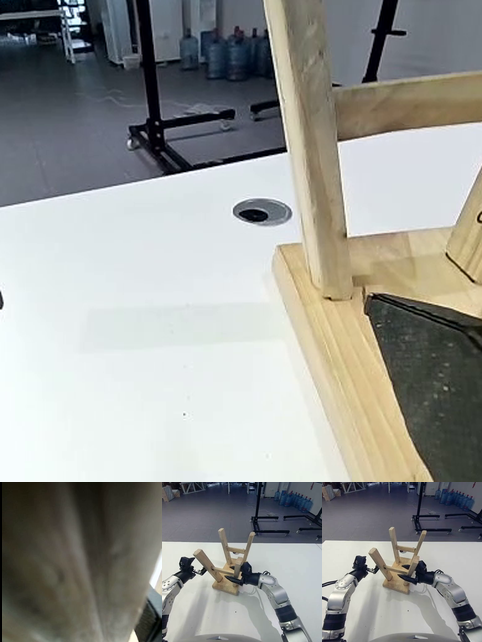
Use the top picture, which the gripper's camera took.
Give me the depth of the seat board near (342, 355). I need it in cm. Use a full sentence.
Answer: Relative to the camera, the seat board near (342, 355) sits at a depth of 20.8 centimeters.
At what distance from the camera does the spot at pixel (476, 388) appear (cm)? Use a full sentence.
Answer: The spot at pixel (476, 388) is at a depth of 6.7 centimeters.
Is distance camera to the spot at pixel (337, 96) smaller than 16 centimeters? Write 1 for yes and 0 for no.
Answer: 0
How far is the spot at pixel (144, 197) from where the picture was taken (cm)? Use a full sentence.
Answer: The distance from the camera to the spot at pixel (144, 197) is 39.3 centimeters.
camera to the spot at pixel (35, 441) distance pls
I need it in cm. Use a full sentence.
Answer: The z-distance from the camera to the spot at pixel (35, 441) is 17.5 centimeters.
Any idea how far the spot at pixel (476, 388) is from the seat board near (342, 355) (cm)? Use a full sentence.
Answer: As the crow flies, the spot at pixel (476, 388) to the seat board near (342, 355) is 14.7 centimeters.
